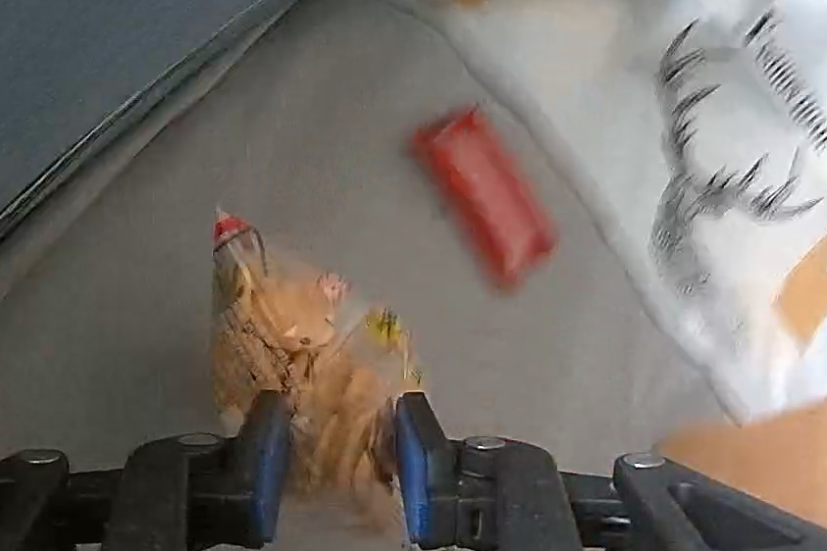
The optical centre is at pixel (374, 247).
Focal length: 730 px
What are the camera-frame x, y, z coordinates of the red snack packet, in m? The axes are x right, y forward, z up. (0.059, 0.323, 0.017)
